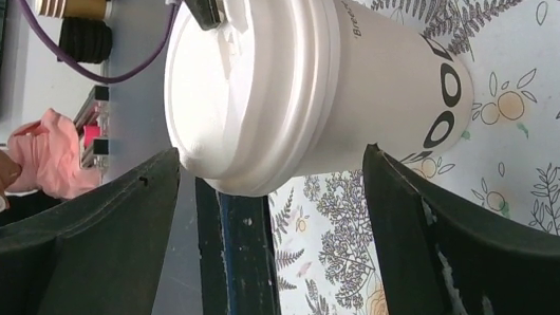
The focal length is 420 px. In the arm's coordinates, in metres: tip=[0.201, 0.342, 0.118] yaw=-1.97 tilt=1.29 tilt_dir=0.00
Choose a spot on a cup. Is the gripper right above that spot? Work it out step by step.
Cup: at (306, 77)
Spot straight below the gripper: (271, 157)
Gap right in the picture ≈ 0.033 m
Gap up in the picture ≈ 0.020 m
Picture right, in the arm's axes = (cos(yaw), sin(yaw)) = (cos(-1.97), sin(-1.97)) = (-0.389, -0.921)
Picture up, in the arm's axes = (-sin(yaw), cos(yaw)) = (0.921, -0.389)
Move = gap right × picture right + gap up × picture up = 0.033 × (-0.389, -0.921) + 0.020 × (0.921, -0.389) = (0.006, -0.038) m
Goal = tip + move = (0.201, 0.342) + (0.006, -0.038) = (0.207, 0.304) m
Distance to move = √(0.006² + (-0.038)²) = 0.038 m
Lined up (within 0.02 m)? 0.038 ≥ 0.02, so no
